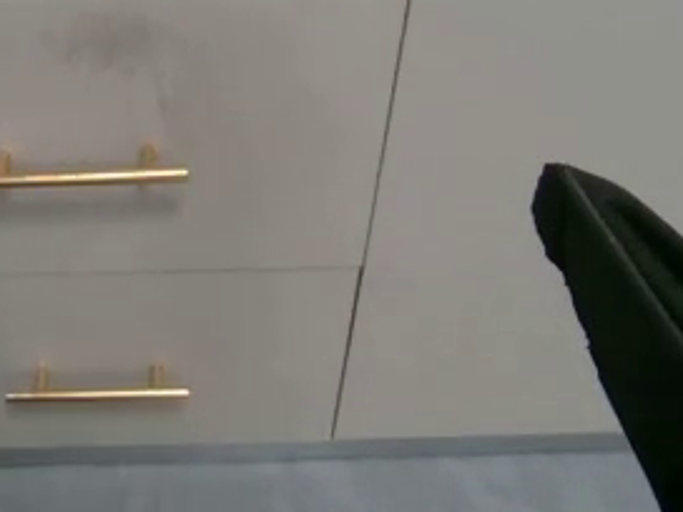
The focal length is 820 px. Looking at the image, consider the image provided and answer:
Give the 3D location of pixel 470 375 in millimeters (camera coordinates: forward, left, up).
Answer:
(756, -106, -103)

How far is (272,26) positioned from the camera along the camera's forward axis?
0.471 metres

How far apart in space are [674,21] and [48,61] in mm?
373

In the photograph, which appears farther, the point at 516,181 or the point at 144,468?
the point at 144,468

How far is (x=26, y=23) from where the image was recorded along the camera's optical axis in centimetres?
43.5

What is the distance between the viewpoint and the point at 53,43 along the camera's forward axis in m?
0.447

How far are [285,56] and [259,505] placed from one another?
48.2 centimetres

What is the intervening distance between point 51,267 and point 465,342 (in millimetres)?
348

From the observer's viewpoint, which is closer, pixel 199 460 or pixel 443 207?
pixel 443 207

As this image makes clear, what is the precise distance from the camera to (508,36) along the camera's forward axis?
51.1 centimetres

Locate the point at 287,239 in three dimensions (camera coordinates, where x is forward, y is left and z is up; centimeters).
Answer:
(59.2, 4.1, 1.1)

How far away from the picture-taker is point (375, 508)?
82.3cm

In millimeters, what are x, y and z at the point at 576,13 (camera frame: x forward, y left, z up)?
(510, -134, 143)

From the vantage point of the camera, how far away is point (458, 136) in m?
0.559

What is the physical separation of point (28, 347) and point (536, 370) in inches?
17.23

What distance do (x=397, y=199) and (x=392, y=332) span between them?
14.4cm

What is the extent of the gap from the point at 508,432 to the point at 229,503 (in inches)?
10.80

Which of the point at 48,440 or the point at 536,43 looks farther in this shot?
the point at 48,440

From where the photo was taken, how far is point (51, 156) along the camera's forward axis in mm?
500

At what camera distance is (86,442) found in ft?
2.370

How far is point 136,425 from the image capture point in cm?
72.1
